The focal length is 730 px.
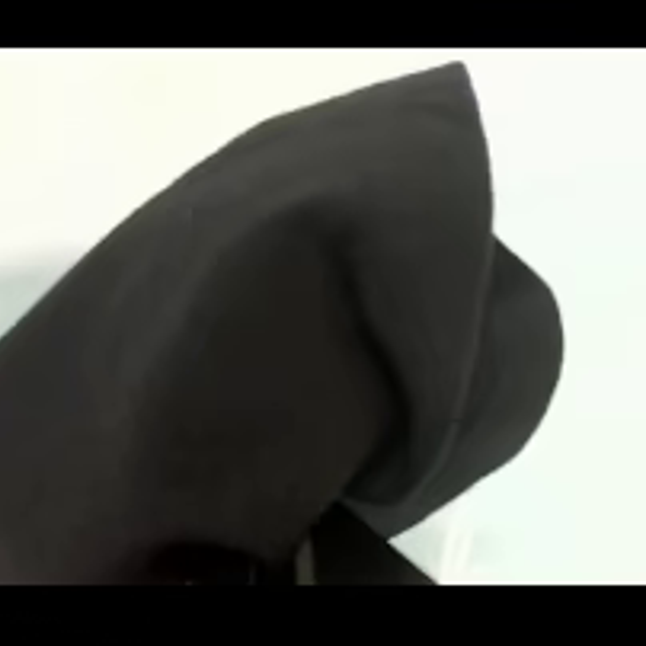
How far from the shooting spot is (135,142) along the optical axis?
280 mm

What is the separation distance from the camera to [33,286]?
1.002ft

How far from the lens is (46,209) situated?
296 millimetres

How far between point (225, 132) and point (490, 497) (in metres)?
0.165

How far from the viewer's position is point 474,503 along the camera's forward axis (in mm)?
272

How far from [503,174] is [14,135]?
19.1 centimetres

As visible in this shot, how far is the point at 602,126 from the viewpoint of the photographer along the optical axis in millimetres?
242

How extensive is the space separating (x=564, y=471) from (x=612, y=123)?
4.59 inches

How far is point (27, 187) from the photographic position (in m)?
0.296

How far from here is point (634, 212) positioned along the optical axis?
0.243 m

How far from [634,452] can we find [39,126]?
0.251 meters

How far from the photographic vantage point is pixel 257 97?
26.5 centimetres

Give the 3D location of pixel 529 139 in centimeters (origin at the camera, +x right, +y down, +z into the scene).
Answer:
(6.7, -6.0, 24.7)

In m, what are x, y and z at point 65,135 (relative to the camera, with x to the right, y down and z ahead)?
(-0.101, -0.074, 0.287)

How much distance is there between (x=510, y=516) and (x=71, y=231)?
0.203 metres

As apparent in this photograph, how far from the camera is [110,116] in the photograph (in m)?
0.280

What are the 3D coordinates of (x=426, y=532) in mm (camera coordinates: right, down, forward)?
(39, 79, 278)

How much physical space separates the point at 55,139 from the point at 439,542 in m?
0.217
